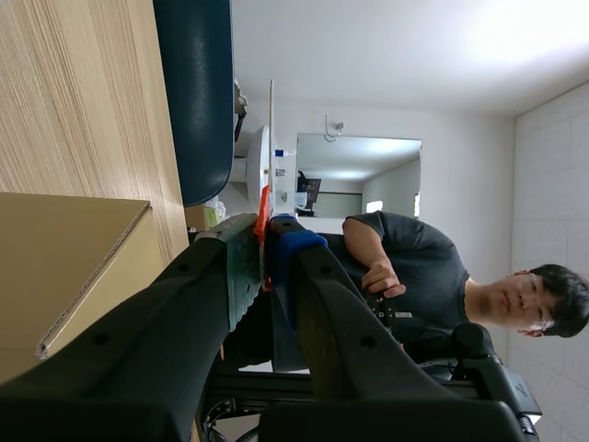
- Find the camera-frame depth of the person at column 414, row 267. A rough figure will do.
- 1.0 meters.
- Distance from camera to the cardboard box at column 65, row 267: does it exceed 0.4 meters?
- no
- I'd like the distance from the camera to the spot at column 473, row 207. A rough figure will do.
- Depth: 2.7 meters.
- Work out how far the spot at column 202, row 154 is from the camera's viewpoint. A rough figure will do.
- Looks like 0.6 meters.
